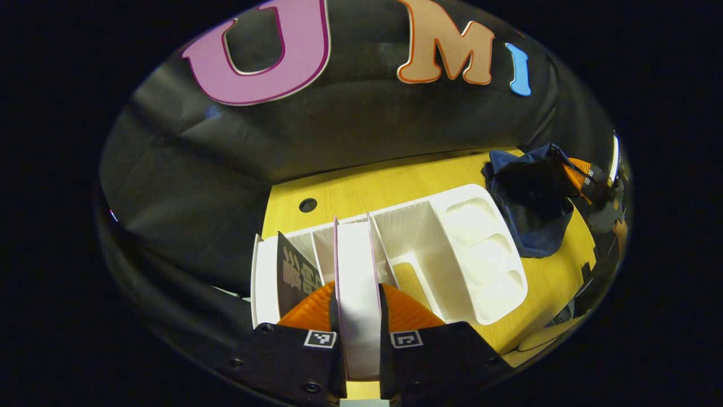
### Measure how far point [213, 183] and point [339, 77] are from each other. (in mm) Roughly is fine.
approx 413 mm

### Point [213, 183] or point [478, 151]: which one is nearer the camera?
Should be point [213, 183].

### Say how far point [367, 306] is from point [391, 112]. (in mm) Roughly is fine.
I get 402 mm.

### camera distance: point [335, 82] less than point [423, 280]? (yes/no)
Yes.

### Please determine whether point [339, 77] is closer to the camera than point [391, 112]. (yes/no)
Yes.

